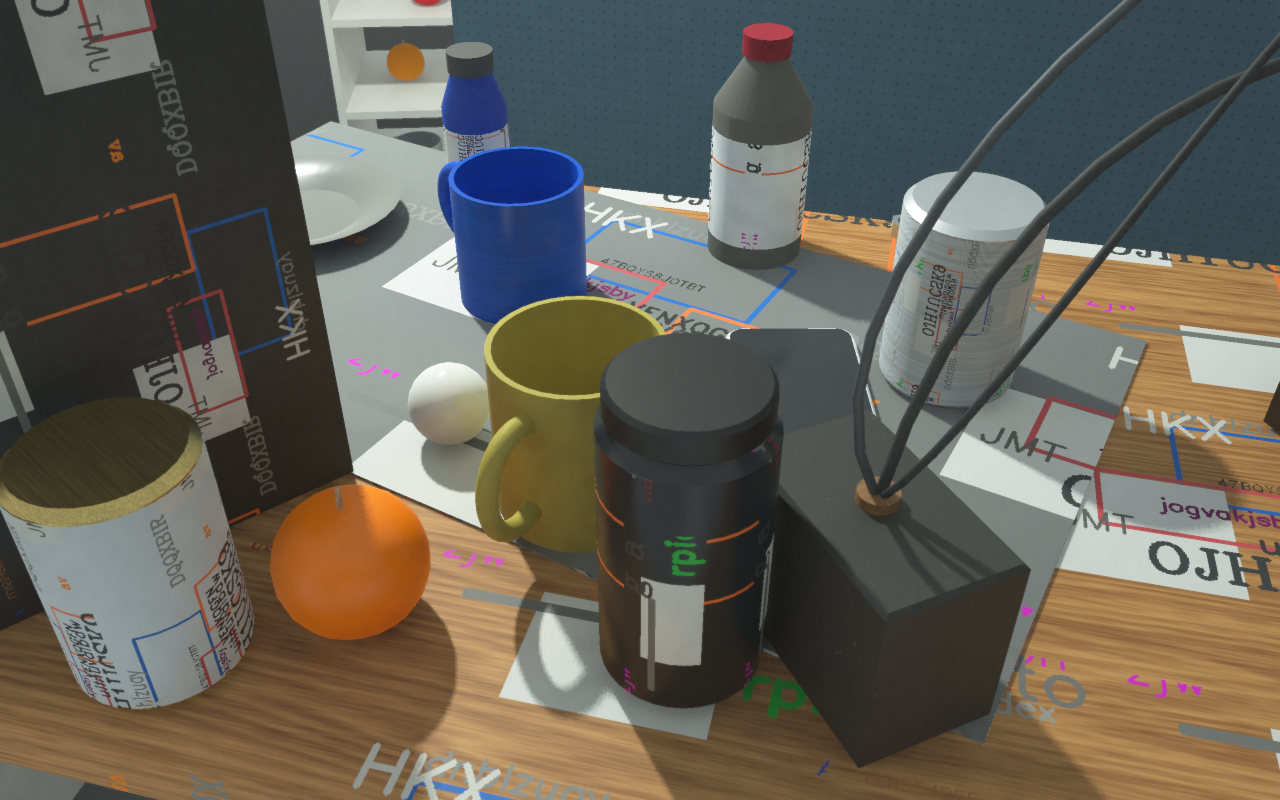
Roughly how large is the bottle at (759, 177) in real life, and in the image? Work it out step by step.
Real span ~ 15.3 cm
Edge pixels: (755, 269), (767, 23)
Span in pixels = sqrt((767 - 755)**2 + (269 - 23)**2) = 246 px
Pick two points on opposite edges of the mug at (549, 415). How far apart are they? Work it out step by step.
Real span ~ 12.4 cm
Edge pixels: (510, 541), (588, 296)
Span in pixels = sqrt((588 - 510)**2 + (541 - 296)**2) = 257 px
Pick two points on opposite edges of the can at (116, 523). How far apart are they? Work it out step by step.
Real span ~ 12.6 cm
Edge pixels: (82, 404), (168, 705)
Span in pixels = sqrt((168 - 82)**2 + (705 - 404)**2) = 313 px
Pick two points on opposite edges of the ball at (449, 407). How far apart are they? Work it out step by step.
Real span ~ 4.1 cm
Edge pixels: (449, 363), (449, 444)
Span in pixels = 444 - 363 = 81 px
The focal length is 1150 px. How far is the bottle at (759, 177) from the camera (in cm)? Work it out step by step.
Depth = focal length * real span / span in pixels = 1150 * 15.3 / 246 = 71.5 cm
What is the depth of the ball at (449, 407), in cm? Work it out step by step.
Depth = focal length * real span / span in pixels = 1150 * 4.1 / 81 = 58.2 cm
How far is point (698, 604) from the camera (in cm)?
42.8
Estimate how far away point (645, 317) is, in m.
0.541
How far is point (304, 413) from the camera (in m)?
0.552
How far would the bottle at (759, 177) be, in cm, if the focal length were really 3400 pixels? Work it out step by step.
Depth = focal length * real span / span in pixels = 3400 * 15.3 / 246 = 211.5 cm
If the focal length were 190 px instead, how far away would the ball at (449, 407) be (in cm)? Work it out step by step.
Depth = focal length * real span / span in pixels = 190 * 4.1 / 81 = 9.6 cm
